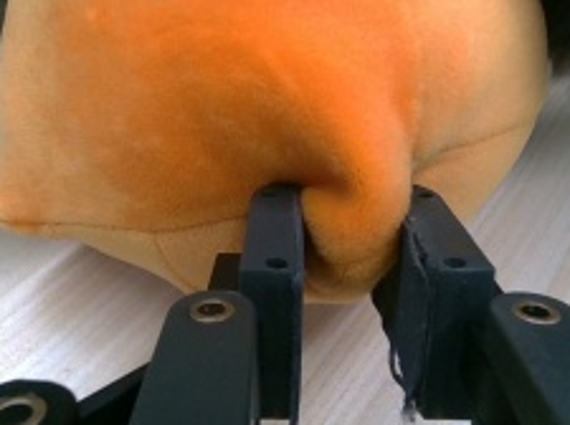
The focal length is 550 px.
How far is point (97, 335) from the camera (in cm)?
15.1
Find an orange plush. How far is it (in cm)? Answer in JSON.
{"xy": [259, 41], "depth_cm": 8.8}
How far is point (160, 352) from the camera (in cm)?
6.3
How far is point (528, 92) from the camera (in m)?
0.129
